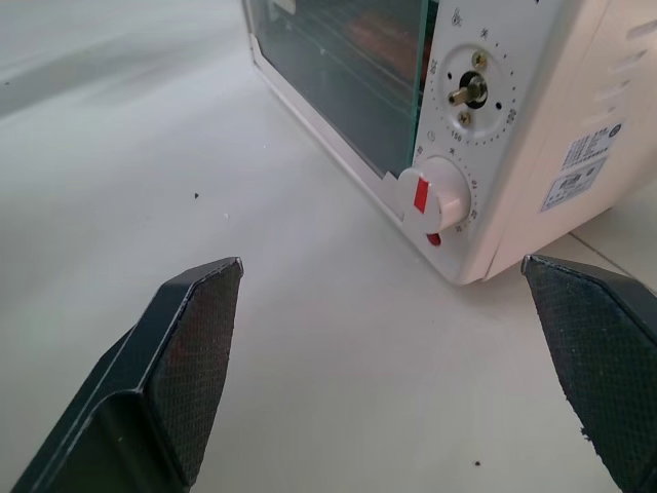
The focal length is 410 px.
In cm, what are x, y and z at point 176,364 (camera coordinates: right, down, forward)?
(-2.4, 1.9, 6.6)

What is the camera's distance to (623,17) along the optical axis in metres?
0.133

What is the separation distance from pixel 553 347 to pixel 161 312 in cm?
8.3

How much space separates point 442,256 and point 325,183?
13.9 centimetres

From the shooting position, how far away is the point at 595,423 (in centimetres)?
7.5

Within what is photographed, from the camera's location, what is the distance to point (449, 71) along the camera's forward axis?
0.168 metres

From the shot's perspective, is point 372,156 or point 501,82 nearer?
point 501,82

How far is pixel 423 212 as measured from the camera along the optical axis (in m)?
0.213

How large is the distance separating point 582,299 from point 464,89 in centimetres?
11.5

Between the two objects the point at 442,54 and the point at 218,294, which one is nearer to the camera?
the point at 218,294

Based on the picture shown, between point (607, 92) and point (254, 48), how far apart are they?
0.324 metres

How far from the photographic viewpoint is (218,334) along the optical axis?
0.277 ft

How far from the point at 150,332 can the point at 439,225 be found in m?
0.164

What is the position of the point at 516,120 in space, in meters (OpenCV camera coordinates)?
(0.074, -0.048, 0.155)

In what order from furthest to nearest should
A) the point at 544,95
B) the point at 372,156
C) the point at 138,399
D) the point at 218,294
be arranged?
the point at 372,156 > the point at 544,95 > the point at 218,294 > the point at 138,399

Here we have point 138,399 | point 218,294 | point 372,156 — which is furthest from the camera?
point 372,156

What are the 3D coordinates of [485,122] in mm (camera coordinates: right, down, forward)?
(67, -51, 167)

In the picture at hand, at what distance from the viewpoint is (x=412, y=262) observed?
0.914 ft

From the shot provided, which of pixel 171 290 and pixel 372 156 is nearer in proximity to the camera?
pixel 171 290

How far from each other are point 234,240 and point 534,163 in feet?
0.672

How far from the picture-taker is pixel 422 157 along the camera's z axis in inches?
8.37

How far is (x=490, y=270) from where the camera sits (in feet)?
0.764

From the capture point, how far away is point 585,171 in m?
0.198
